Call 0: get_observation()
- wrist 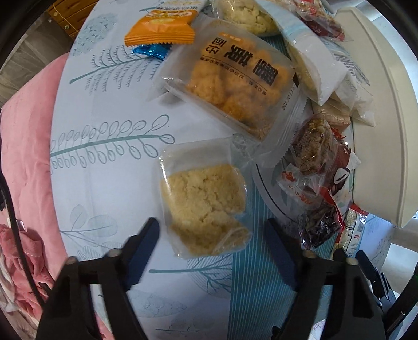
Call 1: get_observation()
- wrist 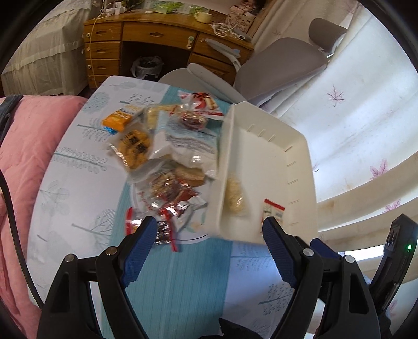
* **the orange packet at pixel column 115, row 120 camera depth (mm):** 264
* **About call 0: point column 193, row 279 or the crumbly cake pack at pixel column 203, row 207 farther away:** point column 193, row 279
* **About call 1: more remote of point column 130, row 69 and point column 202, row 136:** point column 130, row 69
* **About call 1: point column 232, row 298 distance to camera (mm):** 254
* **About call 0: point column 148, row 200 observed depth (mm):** 122
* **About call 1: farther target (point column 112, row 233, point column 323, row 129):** point column 323, row 129
